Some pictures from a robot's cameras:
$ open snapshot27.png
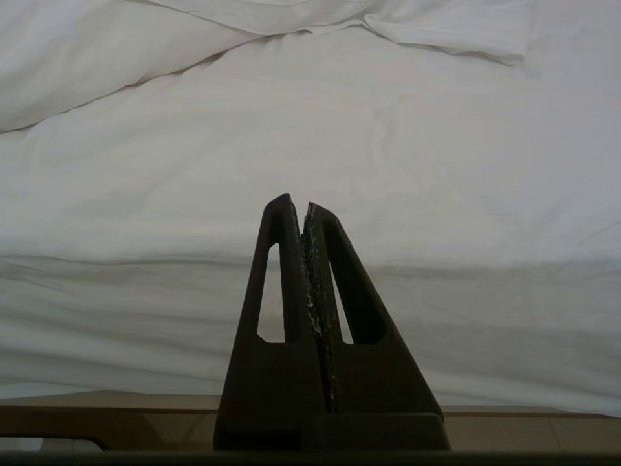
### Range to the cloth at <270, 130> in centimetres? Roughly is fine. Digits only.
31

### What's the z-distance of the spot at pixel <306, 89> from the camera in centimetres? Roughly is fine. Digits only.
35

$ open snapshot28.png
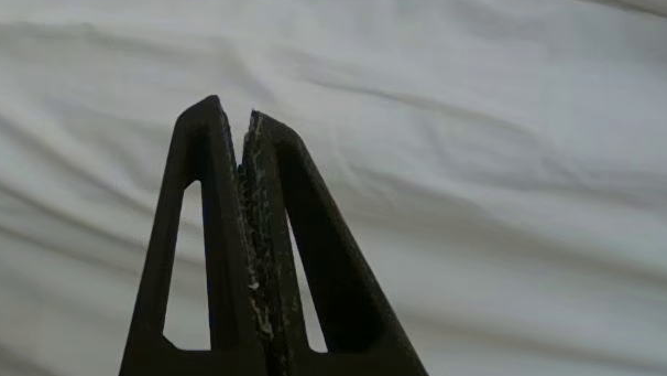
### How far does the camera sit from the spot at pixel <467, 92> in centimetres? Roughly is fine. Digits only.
32

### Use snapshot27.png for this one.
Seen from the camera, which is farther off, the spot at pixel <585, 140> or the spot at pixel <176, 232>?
spot at pixel <585, 140>

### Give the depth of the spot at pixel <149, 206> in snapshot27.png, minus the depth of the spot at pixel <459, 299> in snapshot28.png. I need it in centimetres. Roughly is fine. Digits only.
-11

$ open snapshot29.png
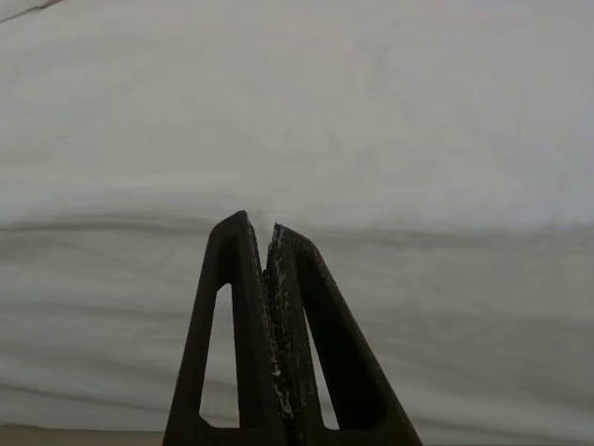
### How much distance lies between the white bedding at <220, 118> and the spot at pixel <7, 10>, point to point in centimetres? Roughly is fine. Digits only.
15

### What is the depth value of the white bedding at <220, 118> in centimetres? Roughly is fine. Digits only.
33

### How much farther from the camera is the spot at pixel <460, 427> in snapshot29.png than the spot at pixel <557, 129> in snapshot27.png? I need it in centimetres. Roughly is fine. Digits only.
10

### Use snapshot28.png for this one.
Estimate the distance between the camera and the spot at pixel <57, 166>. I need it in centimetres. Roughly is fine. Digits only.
31

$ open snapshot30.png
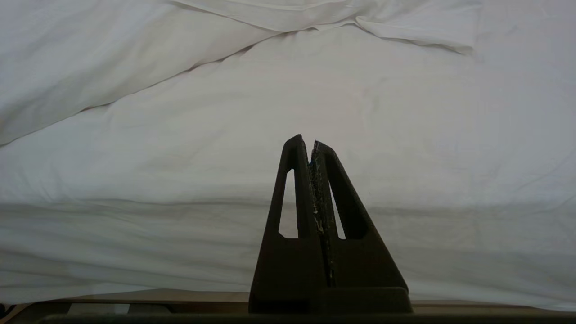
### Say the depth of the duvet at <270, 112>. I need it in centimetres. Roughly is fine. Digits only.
29

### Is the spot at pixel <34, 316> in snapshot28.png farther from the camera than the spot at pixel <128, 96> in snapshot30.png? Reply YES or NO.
YES

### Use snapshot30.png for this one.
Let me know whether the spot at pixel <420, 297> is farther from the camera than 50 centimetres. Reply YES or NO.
NO

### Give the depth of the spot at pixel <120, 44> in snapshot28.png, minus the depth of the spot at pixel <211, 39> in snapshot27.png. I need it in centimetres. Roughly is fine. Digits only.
-6

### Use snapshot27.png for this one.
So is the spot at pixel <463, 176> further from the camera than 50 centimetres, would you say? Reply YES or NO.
NO

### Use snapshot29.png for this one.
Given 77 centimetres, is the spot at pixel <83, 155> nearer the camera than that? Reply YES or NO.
YES

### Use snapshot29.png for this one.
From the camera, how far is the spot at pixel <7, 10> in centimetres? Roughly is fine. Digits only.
36

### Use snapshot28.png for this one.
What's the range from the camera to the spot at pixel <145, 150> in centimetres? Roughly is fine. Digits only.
31

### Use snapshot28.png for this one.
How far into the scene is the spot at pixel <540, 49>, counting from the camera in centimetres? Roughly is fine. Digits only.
33

